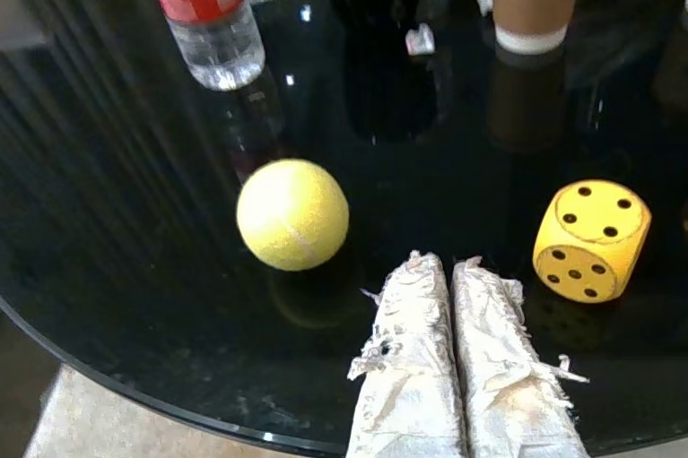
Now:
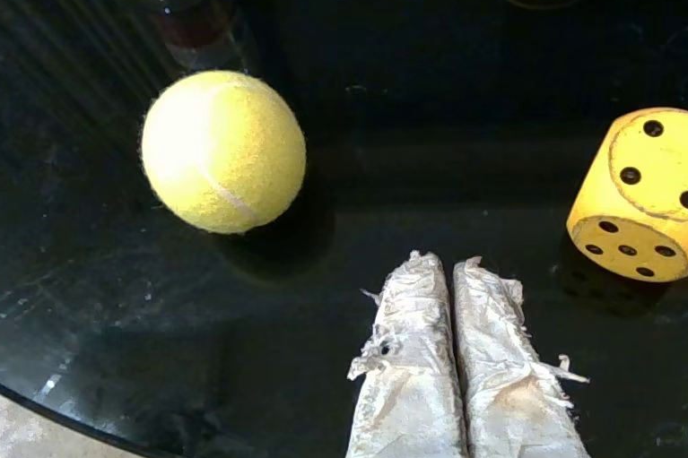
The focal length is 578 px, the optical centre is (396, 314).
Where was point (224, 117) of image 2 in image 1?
[299, 184]
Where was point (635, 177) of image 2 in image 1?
[573, 219]
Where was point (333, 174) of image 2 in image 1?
[366, 239]
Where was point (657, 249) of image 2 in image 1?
[593, 269]
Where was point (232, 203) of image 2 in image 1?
[298, 240]
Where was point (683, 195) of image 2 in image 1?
[606, 229]
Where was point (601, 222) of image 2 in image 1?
[553, 251]
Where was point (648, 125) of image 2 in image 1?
[581, 190]
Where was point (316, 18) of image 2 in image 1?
[358, 143]
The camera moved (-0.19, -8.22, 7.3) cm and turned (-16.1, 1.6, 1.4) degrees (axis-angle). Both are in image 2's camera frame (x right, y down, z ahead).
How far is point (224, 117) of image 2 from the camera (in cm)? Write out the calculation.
Same point in image 1: (299, 184)
Lens distortion: small
Corrected for the turn = (299, 184) rotated by (16.1, -1.6, -1.4) degrees = (265, -2)
Shift in y = -2 − 117 = -119 px
Pixels from centre = -2 − 314 = -316 px
Depth = (focal length × move down − pixels from centre × move ahead) ÷ shift = (578 × (-8.22) − (-316) × 7.3) ÷ (-119) = (-4751.16 − (-2306.8)) ÷ (-119) = -2444.36 ÷ (-119) = 20.5 cm
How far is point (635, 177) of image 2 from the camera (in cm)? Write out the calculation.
Same point in image 1: (573, 219)
Lens distortion: small
Corrected for the turn = (573, 219) rotated by (16.1, -1.6, -1.4) degrees = (566, 36)
Shift in y = 36 − 177 = -141 px
Pixels from centre = 36 − 314 = -278 px
Depth = (focal length × move down − pixels from centre × move ahead) ÷ shift = (578 × (-8.22) − (-278) × 7.3) ÷ (-141) = (-4751.16 − (-2029.4)) ÷ (-141) = -2721.76 ÷ (-141) = 19.3 cm
